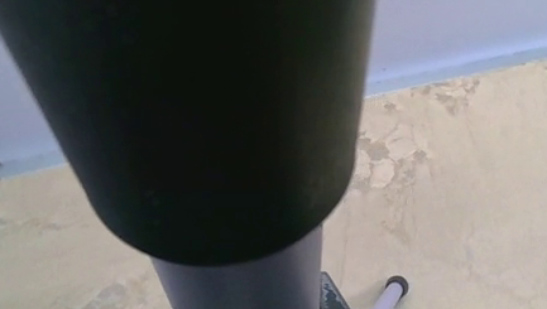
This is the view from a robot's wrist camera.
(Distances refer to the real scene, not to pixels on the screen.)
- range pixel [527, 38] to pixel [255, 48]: 765 millimeters
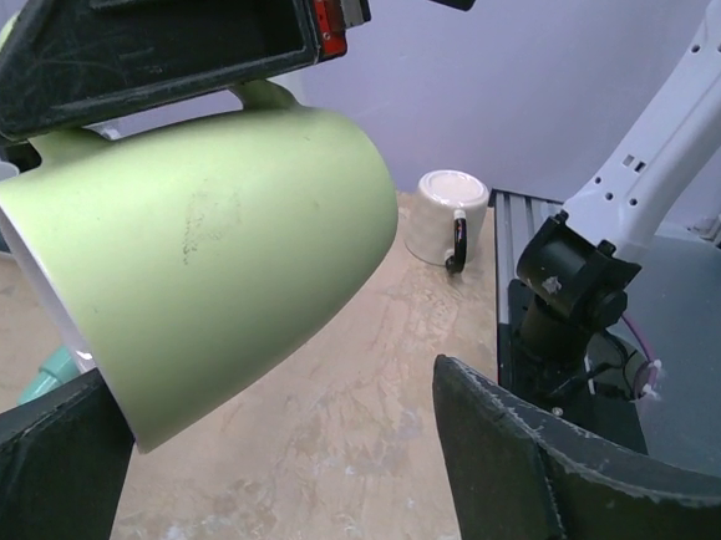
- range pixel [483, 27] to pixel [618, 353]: 402 millimeters
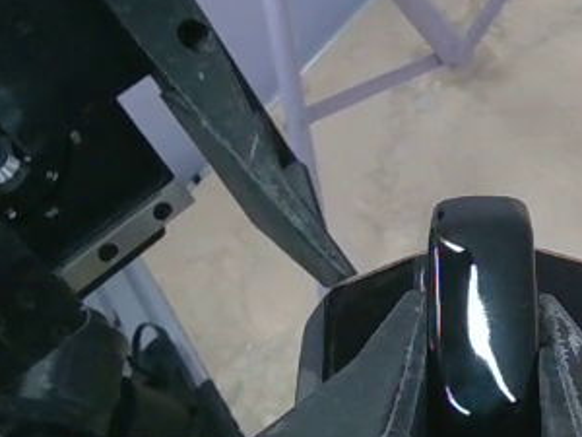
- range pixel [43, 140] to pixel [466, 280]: 158 millimeters
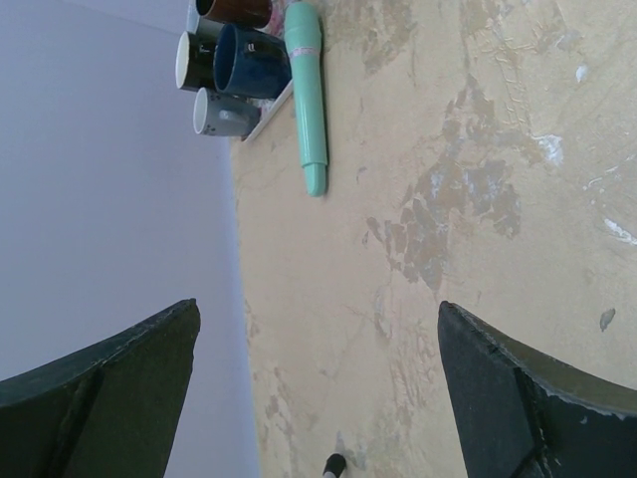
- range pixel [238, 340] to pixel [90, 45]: 587 millimeters
